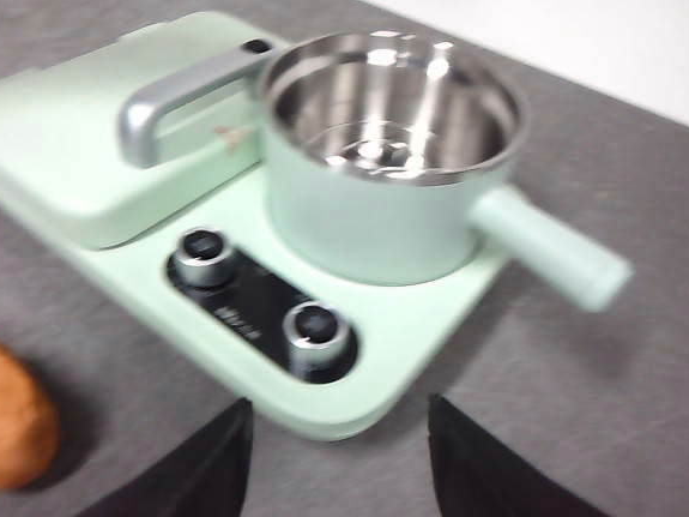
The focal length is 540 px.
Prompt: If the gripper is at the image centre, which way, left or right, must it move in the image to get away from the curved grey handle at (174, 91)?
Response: right

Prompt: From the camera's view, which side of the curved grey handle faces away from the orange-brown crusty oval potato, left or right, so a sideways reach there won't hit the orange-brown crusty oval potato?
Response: right

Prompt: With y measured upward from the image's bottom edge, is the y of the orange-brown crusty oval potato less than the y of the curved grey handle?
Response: yes

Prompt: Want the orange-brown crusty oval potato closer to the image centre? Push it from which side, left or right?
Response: left

